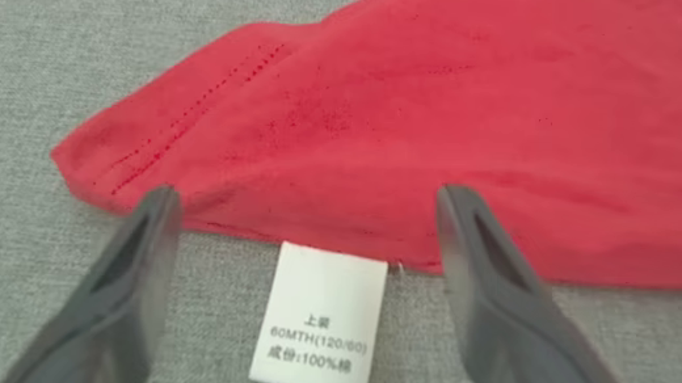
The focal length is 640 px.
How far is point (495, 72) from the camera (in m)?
0.196
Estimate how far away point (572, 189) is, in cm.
17.2
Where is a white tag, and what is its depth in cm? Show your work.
Location: (315, 348)
Edges: (267, 311), (375, 333)
Apparent size = √((375 − 267)² + (333 − 311)²) = 110 px
Physical size ≈ 2.6 cm
Depth = focal length × physical size / apparent size = 640 × 2.6 / 110 = 15.1 cm
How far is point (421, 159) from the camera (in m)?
0.174
